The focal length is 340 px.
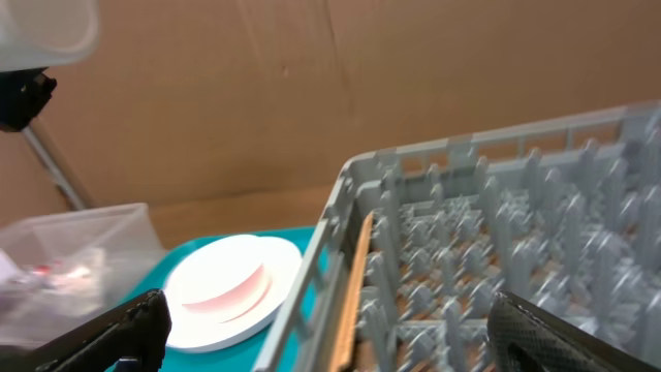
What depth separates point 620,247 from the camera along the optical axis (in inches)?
11.89

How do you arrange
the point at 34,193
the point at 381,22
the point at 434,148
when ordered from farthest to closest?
1. the point at 34,193
2. the point at 381,22
3. the point at 434,148

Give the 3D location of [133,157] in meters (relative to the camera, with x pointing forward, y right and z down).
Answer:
(0.783, -0.456, -0.064)

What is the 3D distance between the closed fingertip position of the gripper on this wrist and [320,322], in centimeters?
19.3

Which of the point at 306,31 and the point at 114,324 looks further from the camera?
the point at 306,31

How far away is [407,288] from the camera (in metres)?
0.348

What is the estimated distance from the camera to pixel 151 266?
0.522 metres

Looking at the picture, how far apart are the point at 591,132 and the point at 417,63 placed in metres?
0.256

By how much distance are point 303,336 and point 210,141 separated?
0.545m

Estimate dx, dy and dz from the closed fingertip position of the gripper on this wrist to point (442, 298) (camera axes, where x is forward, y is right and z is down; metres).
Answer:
(0.227, 0.111, 0.074)

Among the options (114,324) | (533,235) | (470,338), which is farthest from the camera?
(533,235)

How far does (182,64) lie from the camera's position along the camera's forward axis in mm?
635

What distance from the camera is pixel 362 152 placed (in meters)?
0.622

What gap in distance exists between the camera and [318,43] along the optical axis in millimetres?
554

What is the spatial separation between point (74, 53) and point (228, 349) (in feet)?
0.949

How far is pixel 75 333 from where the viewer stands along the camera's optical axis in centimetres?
6.7

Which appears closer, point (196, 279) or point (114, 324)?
point (114, 324)

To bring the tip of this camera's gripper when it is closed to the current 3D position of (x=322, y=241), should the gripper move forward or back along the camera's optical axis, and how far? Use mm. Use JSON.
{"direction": "forward", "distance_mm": 214}

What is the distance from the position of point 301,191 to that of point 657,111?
0.523 meters

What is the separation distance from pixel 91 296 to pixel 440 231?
1.467ft

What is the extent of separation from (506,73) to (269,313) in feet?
1.563

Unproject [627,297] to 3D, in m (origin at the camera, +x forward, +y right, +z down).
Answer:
(0.256, 0.231, 0.087)

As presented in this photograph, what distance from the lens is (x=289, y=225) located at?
0.556 meters

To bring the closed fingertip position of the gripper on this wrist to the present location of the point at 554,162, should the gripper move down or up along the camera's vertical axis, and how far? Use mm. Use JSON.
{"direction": "up", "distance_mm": 61}

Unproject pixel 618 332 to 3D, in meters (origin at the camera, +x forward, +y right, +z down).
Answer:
(0.238, 0.208, 0.106)

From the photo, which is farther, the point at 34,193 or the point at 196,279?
the point at 34,193

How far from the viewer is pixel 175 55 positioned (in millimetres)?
631
